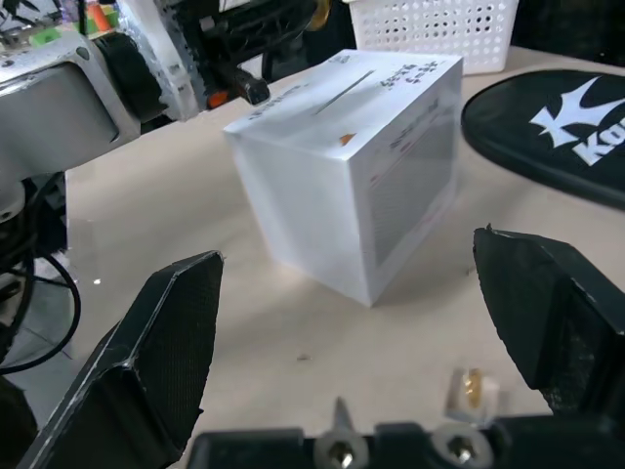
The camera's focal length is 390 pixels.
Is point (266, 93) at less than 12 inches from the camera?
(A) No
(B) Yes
B
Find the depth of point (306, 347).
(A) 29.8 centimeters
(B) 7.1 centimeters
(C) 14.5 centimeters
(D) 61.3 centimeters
A
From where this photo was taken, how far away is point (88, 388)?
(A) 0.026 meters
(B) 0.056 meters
B
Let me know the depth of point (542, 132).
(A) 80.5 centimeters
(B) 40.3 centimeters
B
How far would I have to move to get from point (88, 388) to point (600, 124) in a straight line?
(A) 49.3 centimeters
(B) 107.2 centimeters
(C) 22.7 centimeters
A
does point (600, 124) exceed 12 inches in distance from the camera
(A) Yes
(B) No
A
